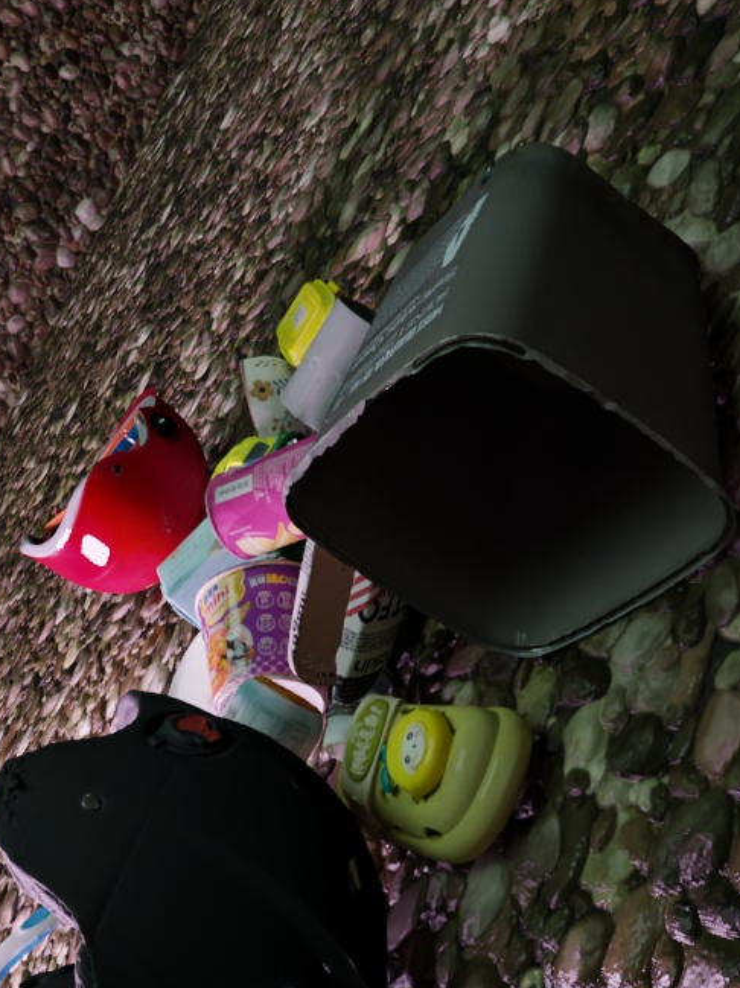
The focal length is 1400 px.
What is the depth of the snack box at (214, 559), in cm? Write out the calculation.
Edge pixels: (284, 432), (180, 616)
Real span ~ 18.5 cm
Span in pixels = sqrt((284 - 180)**2 + (616 - 432)**2) = 211 px
Depth = focal length * real span / span in pixels = 1400 * 18.5 / 211 = 122.7 cm
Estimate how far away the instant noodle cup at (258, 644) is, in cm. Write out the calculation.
Edge pixels: (221, 573), (220, 711)
Real span ~ 10.4 cm
Span in pixels = sqrt((221 - 220)**2 + (711 - 573)**2) = 138 px
Depth = focal length * real span / span in pixels = 1400 * 10.4 / 138 = 105.5 cm
